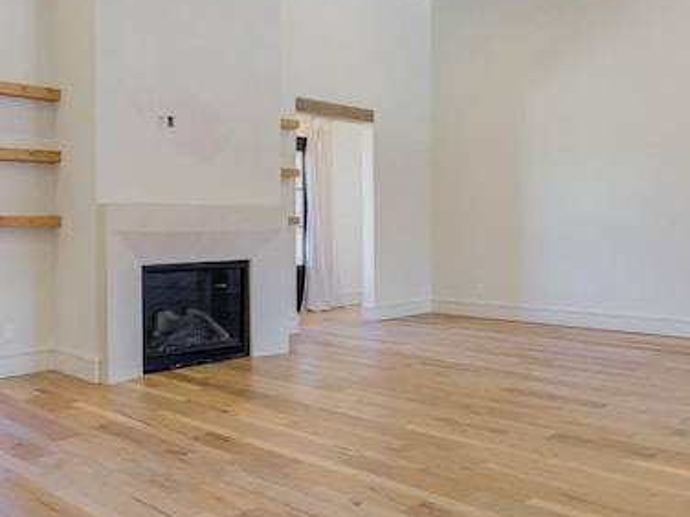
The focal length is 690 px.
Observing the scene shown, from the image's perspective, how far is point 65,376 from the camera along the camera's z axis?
16.3ft

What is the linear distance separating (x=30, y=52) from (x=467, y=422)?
3.90m

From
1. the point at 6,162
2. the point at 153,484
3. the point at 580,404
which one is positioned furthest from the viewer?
the point at 6,162

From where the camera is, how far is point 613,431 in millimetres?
3380

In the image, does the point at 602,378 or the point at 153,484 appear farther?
the point at 602,378

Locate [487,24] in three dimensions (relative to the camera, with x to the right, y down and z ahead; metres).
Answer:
(1.56, -2.57, 7.38)

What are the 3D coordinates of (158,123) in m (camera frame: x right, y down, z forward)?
(-1.30, -0.96, 5.00)

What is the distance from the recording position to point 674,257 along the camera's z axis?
6.06m

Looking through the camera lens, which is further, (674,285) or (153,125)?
(674,285)

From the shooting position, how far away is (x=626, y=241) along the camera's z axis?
6374 millimetres

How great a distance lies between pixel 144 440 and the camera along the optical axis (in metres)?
3.48

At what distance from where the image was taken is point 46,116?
5.06 metres

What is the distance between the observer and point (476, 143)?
7.57 metres

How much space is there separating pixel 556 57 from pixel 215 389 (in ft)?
15.6

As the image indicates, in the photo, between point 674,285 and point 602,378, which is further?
point 674,285

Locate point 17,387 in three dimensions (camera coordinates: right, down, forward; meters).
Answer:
(-2.05, 0.81, 4.67)

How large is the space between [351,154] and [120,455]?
6646mm

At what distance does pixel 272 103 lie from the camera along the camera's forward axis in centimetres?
562

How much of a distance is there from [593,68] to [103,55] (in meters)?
4.47

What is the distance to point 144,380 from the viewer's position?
479cm

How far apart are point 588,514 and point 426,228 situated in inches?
221

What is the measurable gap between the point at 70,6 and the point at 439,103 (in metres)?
4.22

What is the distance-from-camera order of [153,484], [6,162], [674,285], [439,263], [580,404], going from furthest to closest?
1. [439,263]
2. [674,285]
3. [6,162]
4. [580,404]
5. [153,484]
